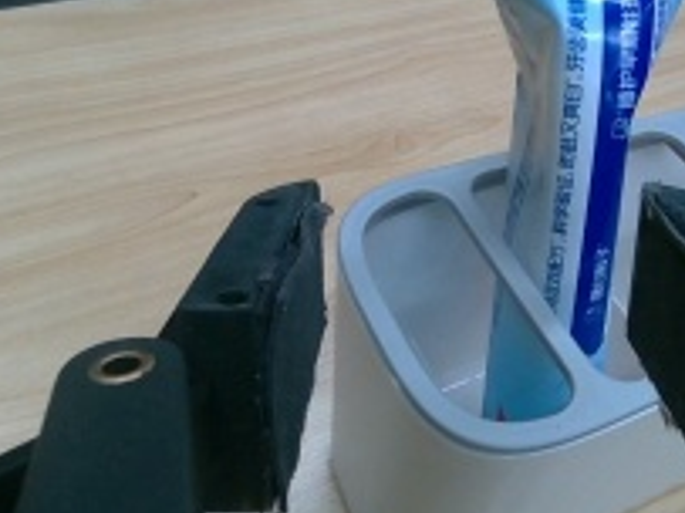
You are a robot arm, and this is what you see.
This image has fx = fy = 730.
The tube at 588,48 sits 5.4in from the camera.
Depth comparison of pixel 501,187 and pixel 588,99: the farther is pixel 501,187.
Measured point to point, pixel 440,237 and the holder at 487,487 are 2.5in apart.
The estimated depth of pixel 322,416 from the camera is 10.6in.
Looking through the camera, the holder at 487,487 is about 6.3in away.
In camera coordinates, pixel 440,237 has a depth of 7.6in.
